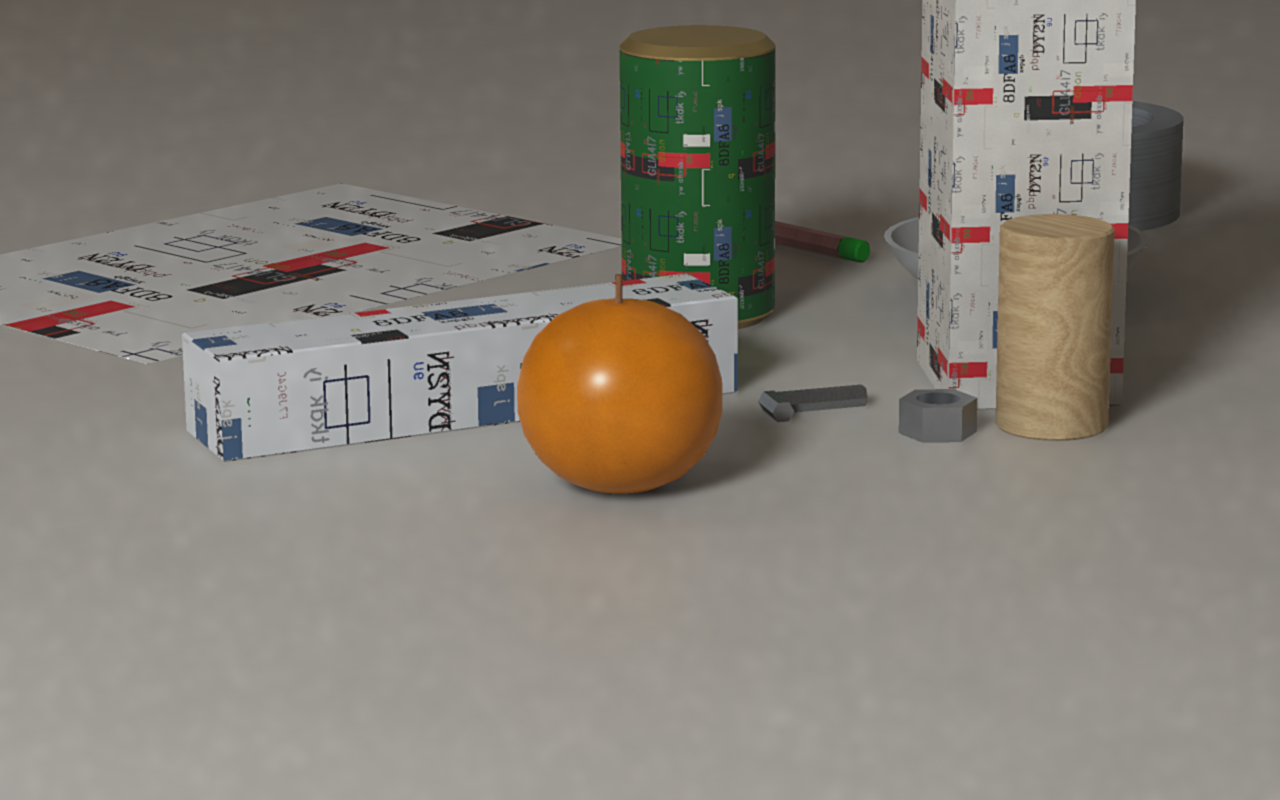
For point x=864, y=71 versus the hex key at x=811, y=400, closer to the camera is the hex key at x=811, y=400.
For the can at x=700, y=160 versus point x=580, y=478, closer to the camera is point x=580, y=478.
For point x=55, y=307 versus point x=284, y=403, closer to the camera is point x=284, y=403.
From where the picture was taken, the cylinder at x=1054, y=326 is about 3.9 ft away.
